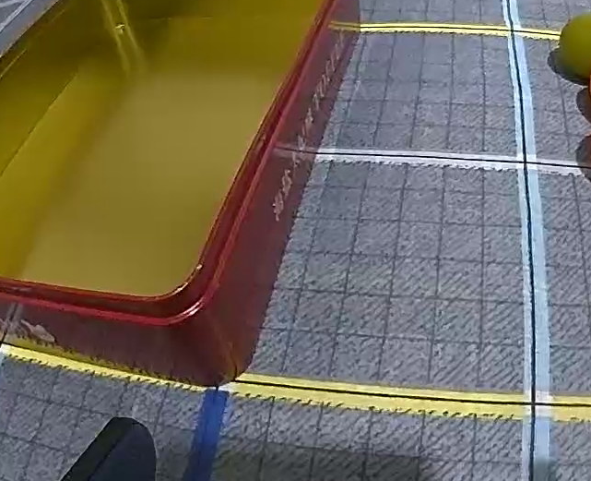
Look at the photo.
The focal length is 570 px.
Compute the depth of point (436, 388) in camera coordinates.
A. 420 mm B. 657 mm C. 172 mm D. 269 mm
C.
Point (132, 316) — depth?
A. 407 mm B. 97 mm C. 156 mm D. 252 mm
C.
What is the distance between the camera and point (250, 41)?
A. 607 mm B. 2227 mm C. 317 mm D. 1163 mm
C.
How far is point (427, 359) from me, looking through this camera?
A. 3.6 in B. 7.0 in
B.
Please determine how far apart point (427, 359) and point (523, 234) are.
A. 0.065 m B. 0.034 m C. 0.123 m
A.
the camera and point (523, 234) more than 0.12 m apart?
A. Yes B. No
A.
